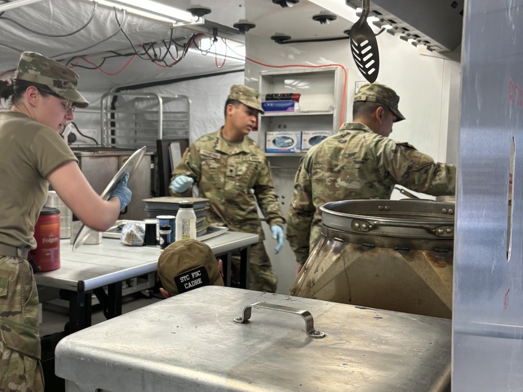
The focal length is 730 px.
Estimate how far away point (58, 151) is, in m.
2.09
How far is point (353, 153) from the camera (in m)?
3.12
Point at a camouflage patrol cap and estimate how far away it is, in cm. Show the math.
Location: (50, 76)
Edges: (20, 58), (88, 102)
Span in the image = sqrt((88 - 20)**2 + (102 - 58)**2) = 81 px
Actual span ~ 24.1 cm
Distance from the camera = focal length * actual span / span in the image = 730 * 24.1 / 81 = 217.2 cm
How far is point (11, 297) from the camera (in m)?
2.06
